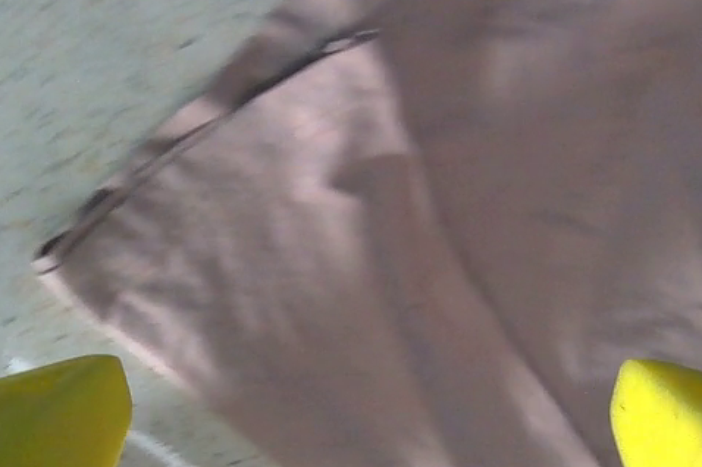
(1) need to line the fingers up with the cloth at pixel x=401, y=244, which way, left or right?
Solution: Right.
(2) remaining TCP advance to the cloth at pixel x=401, y=244?
Solution: ~164 mm.
